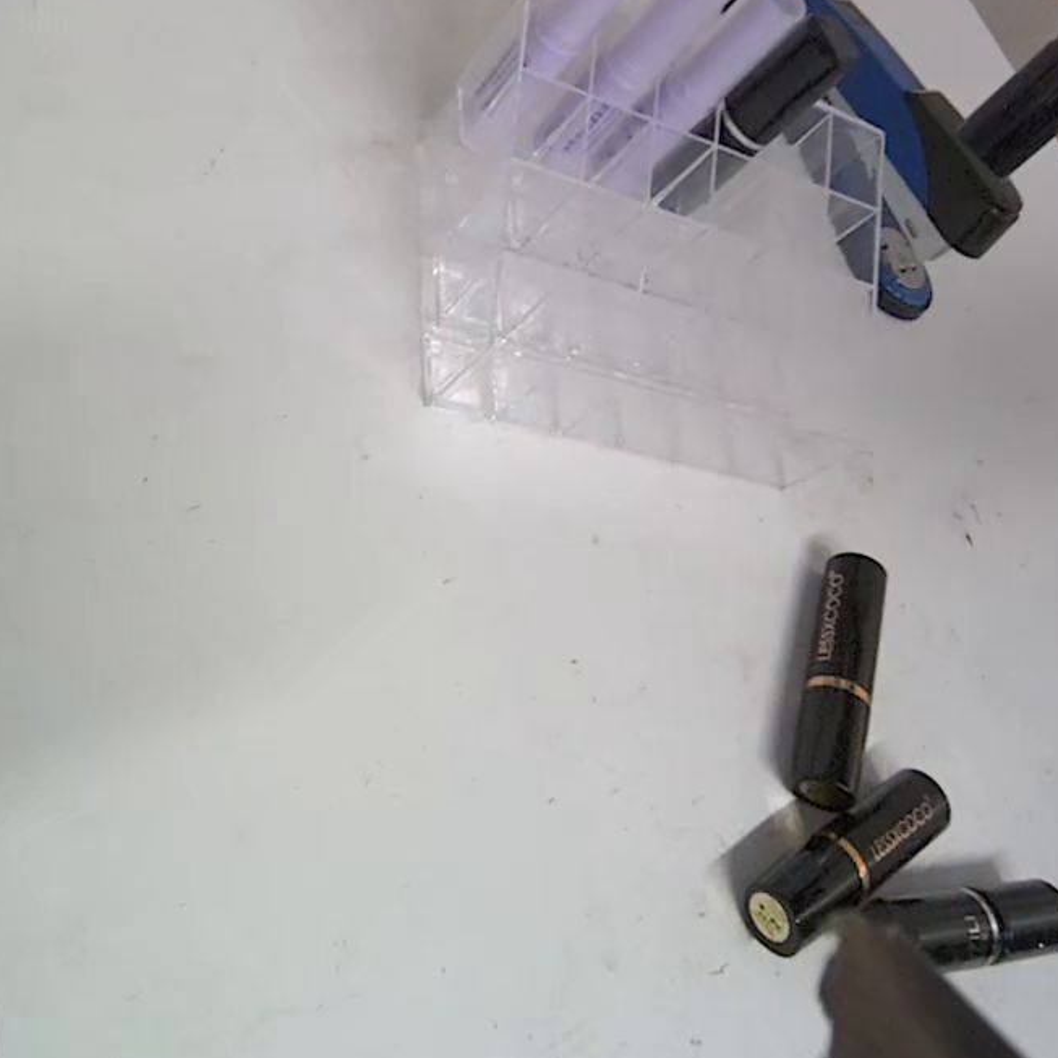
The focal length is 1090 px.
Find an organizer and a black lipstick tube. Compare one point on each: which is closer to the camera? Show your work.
Organizer: at (697, 284), depth ≈ 40.6 cm
Black lipstick tube: at (848, 621), depth ≈ 34.7 cm
Compare the depths: 34.7 < 40.6
Answer: black lipstick tube
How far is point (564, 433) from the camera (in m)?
0.35
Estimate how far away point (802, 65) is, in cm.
32.6
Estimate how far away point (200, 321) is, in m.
0.30
